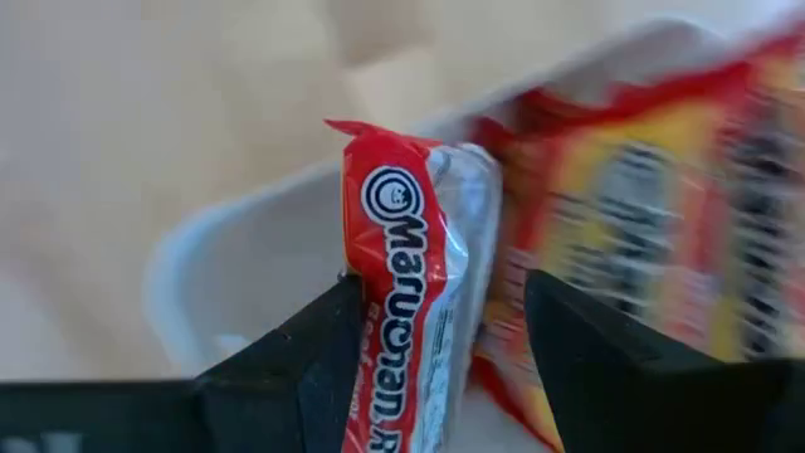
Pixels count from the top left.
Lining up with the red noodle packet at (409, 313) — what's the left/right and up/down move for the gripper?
9mm left, 0mm down
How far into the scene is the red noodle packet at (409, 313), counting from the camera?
about 102mm
